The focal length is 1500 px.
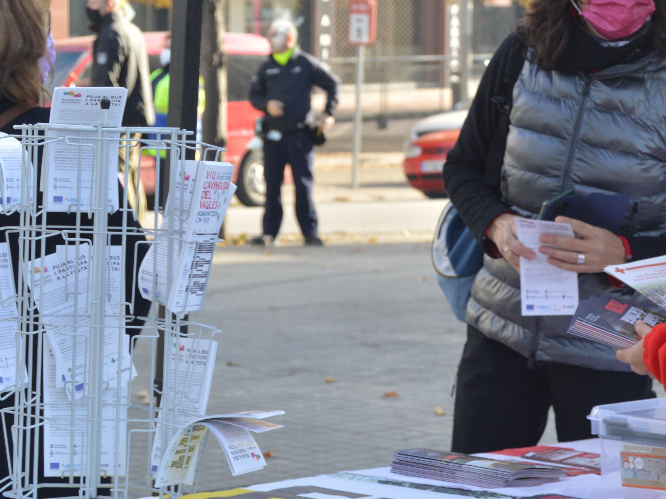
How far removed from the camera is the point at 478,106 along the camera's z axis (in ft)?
12.7

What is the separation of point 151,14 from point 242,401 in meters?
31.9

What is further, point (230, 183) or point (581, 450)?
point (581, 450)

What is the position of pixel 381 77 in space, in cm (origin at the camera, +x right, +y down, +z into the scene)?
(111, -400, 3466)

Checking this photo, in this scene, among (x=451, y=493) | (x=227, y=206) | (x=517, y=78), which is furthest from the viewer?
(x=517, y=78)

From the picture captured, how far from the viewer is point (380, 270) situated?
12.8 meters

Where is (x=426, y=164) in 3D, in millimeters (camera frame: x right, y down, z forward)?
(1178, -1075, 18844)

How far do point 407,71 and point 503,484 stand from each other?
3228 cm

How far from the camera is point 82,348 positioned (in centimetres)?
237

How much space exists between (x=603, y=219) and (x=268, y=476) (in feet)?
10.4

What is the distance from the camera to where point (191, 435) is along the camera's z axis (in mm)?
2375

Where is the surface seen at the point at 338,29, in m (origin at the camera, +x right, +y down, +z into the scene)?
(0.16, -6.20, 42.20)

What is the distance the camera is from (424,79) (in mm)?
34546

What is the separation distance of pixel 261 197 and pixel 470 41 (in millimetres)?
16797

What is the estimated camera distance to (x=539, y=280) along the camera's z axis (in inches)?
138

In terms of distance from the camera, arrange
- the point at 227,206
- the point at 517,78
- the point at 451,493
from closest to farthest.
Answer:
the point at 227,206
the point at 451,493
the point at 517,78

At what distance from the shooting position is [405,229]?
627 inches

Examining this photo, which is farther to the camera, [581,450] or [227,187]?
[581,450]

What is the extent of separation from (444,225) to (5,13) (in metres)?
1.42

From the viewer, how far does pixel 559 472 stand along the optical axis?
3109 mm

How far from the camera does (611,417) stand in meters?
2.99

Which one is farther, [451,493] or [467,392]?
[467,392]

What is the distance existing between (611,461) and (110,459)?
1161 mm
